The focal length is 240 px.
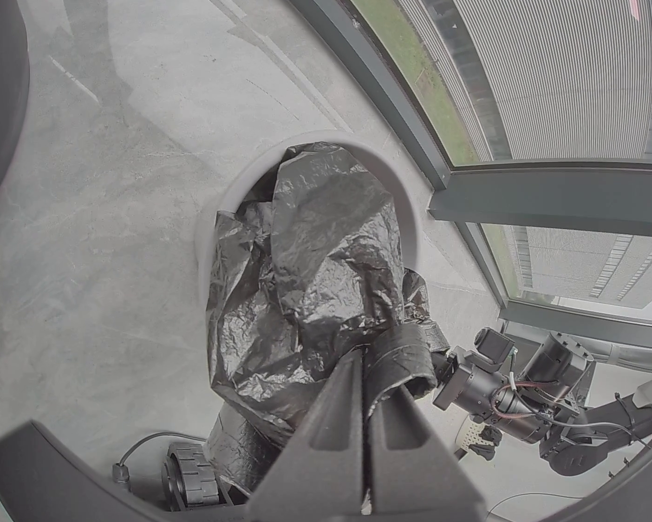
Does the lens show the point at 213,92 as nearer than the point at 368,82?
Yes

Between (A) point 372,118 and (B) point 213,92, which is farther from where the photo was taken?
(A) point 372,118

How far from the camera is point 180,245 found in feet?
1.069

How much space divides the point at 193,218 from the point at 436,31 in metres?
0.555

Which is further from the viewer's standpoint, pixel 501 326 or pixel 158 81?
pixel 501 326

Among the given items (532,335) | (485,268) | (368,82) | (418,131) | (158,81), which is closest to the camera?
(158,81)

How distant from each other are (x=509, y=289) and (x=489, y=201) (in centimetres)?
125.4

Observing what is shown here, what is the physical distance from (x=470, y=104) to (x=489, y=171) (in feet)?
0.736

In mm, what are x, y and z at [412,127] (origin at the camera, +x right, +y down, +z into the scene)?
(207, -328, 512)

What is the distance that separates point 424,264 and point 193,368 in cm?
67.7

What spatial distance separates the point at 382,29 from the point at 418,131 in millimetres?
265

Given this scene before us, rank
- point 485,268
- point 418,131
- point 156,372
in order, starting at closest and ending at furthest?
point 156,372 → point 418,131 → point 485,268

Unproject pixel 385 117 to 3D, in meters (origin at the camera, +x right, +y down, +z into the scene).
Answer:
(0.138, -0.346, 0.508)

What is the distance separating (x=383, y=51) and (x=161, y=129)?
0.470m

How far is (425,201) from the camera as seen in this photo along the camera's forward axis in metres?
0.674

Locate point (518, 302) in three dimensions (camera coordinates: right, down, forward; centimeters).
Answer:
(146.2, 36.4, 151.0)

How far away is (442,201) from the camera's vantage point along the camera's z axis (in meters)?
0.657

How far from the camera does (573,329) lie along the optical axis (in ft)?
3.845

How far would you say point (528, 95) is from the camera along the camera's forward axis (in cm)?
32.4

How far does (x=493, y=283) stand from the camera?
121.8cm

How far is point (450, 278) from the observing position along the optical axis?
2.871ft

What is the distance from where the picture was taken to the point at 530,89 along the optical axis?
30.9 centimetres

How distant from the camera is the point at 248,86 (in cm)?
32.5
